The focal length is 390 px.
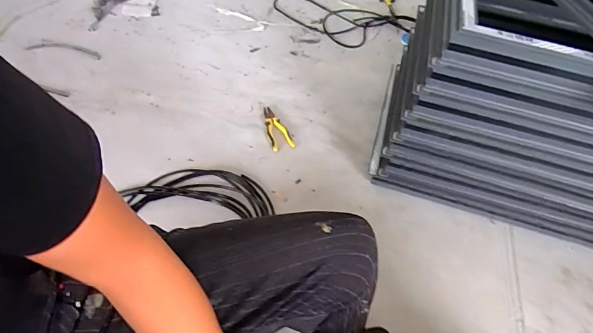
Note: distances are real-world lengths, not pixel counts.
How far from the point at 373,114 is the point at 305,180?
1.177 ft

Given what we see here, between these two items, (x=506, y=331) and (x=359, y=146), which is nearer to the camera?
(x=506, y=331)

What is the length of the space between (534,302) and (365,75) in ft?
2.92

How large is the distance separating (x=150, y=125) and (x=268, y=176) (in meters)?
0.41

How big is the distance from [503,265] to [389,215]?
316 millimetres

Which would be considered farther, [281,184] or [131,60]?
[131,60]

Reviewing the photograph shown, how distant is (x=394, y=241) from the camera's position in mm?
1074

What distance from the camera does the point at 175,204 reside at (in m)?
1.09

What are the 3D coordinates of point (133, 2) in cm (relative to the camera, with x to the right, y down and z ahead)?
(-65.0, -65.3, 154.7)

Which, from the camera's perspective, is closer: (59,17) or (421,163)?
(421,163)

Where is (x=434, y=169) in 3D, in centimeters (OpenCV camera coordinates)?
(37.9, 0.8, 106.5)

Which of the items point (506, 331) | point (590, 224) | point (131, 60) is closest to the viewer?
point (506, 331)

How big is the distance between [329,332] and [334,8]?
148.9cm

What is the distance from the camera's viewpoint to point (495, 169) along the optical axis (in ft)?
3.33

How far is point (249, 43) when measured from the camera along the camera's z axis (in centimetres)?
152.5

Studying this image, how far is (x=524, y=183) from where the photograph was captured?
1019 millimetres

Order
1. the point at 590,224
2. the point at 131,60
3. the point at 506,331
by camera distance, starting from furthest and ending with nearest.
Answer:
the point at 131,60 → the point at 590,224 → the point at 506,331

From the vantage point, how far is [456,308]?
0.98 m

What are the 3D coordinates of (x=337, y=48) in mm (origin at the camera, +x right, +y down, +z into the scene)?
(164, -471, 1555)

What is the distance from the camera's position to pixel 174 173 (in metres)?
1.13

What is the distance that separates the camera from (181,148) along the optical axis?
1.18 metres

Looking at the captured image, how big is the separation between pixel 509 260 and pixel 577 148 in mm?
331

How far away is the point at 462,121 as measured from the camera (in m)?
0.93
